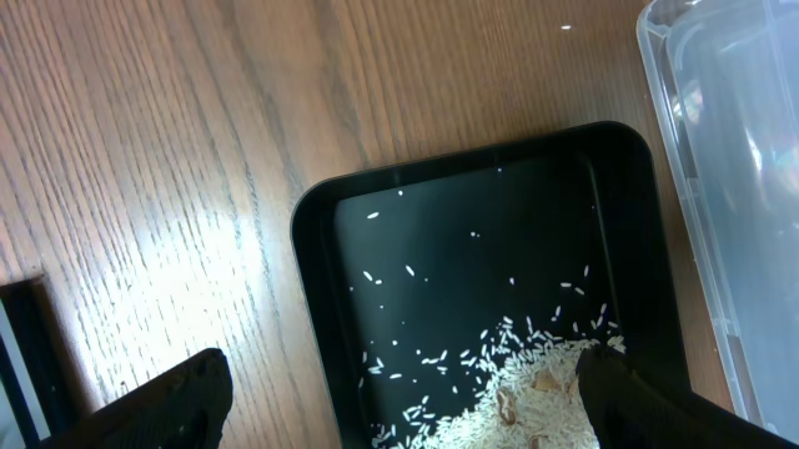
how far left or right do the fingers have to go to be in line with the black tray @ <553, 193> 92 millimeters to the right.
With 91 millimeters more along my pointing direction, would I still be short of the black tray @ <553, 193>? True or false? True.
